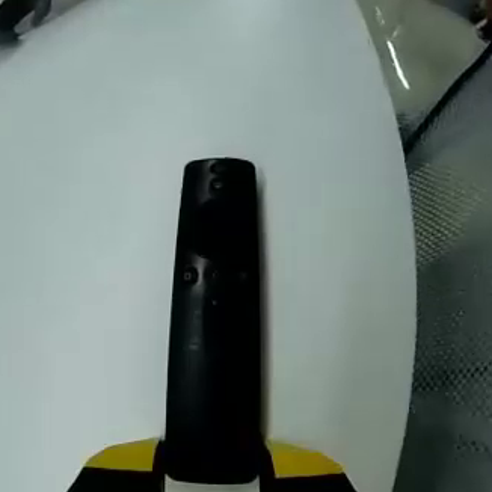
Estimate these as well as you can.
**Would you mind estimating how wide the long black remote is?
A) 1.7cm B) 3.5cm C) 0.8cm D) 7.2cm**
B) 3.5cm

